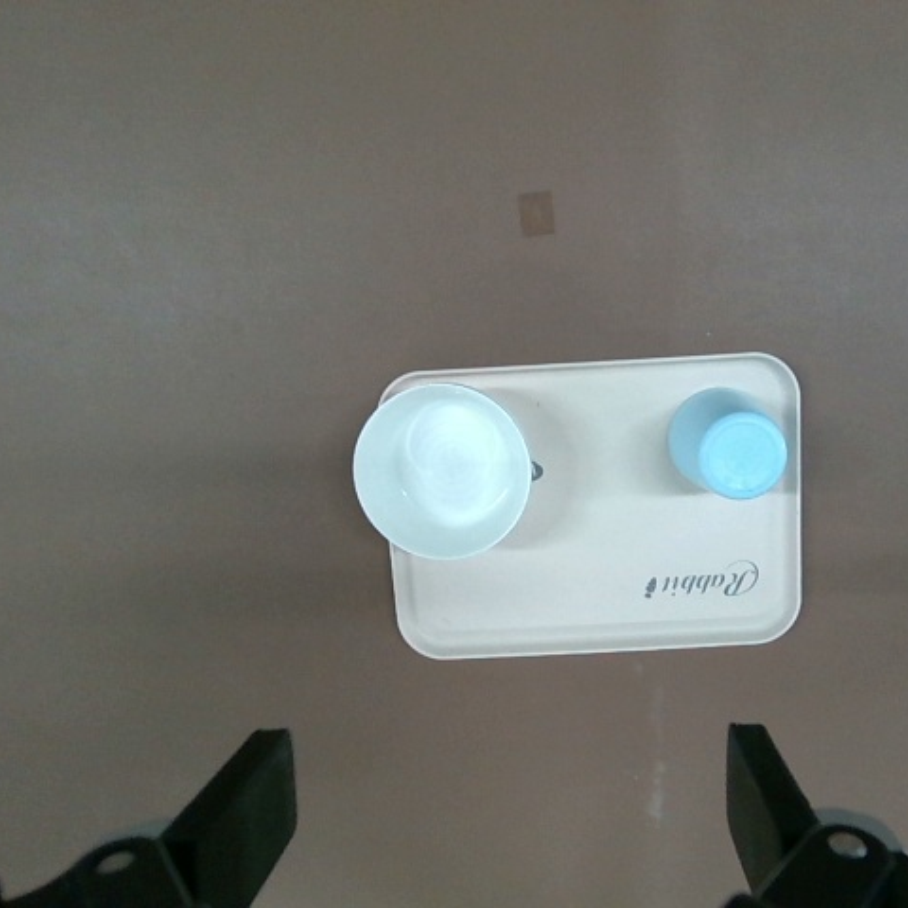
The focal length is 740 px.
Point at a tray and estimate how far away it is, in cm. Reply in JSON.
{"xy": [593, 606], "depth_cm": 56.3}
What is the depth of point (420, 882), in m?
0.60
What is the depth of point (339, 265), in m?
0.52
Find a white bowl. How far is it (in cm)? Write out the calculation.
Position in the image: (443, 471)
Edges: (352, 471), (532, 471)
Span in the image = 532 − 352 = 180 px
True span ≈ 12.0 cm
Depth = focal length × true span / span in the image = 740 × 12.0 / 180 = 49.3 cm
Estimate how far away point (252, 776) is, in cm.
12.9
